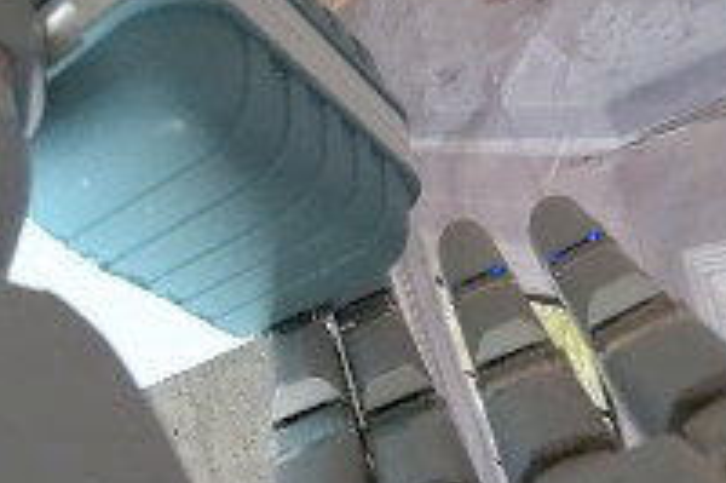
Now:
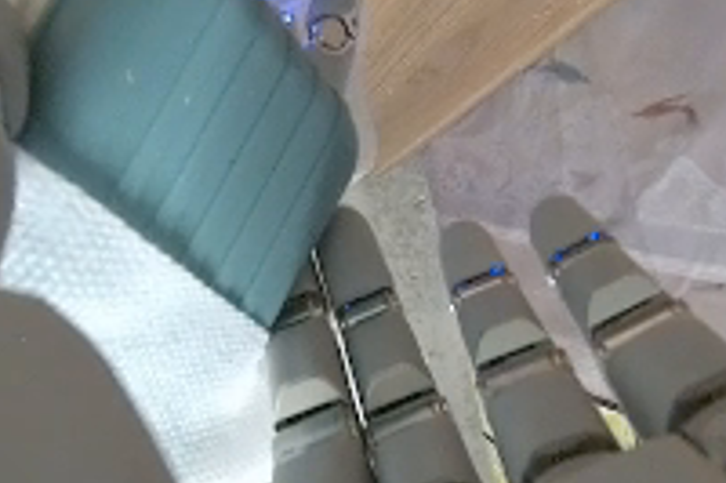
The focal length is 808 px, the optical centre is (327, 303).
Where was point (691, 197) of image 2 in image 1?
[549, 75]
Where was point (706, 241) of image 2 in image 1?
[568, 115]
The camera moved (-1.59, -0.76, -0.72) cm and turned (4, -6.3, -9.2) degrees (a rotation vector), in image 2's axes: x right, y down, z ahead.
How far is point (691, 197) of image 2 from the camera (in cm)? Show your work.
Same point in image 1: (549, 75)
Lens distortion: small, but non-square pixels can throw off triangulation
Depth by eye ~ 49.3 cm
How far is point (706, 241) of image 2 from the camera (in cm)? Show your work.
Same point in image 1: (568, 115)
Lens distortion: small, but non-square pixels can throw off triangulation
Depth by eye ~ 48.5 cm
